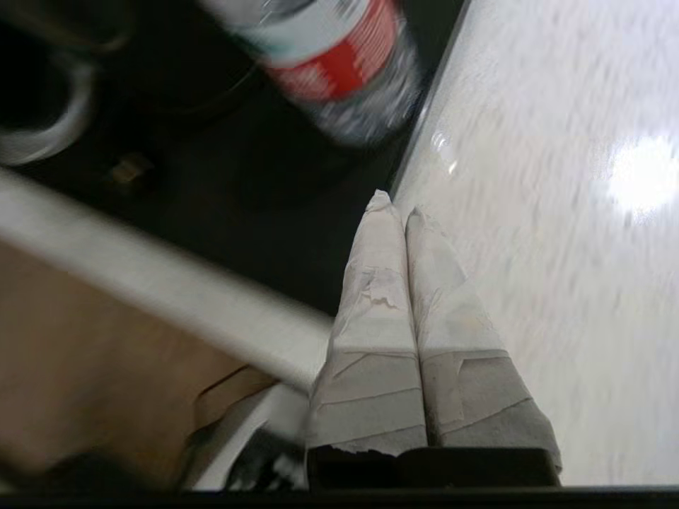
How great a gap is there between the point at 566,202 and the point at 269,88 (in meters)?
0.196

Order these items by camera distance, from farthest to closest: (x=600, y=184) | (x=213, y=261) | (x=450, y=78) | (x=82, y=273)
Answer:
(x=82, y=273), (x=213, y=261), (x=450, y=78), (x=600, y=184)

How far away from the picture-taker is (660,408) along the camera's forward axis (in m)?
0.198

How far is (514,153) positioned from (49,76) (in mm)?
325

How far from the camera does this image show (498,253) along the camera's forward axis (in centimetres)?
23.6

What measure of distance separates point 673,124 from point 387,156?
0.475ft

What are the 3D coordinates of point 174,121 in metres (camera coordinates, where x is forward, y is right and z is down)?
(0.327, -0.115, -0.093)

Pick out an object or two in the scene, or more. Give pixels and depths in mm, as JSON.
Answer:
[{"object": "bottle", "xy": [341, 63], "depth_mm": 187}]

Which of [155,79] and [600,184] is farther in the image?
[155,79]

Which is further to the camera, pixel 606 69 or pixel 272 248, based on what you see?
pixel 272 248

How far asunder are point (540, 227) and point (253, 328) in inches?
6.95

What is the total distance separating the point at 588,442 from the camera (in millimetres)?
207

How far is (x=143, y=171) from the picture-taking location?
32.5 cm

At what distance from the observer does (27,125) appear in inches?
13.28

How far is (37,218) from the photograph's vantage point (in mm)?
364

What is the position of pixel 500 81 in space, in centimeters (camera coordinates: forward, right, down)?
(24.8, 9.0, -9.6)

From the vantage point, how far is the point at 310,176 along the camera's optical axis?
28.0 centimetres

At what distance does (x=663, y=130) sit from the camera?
214 mm
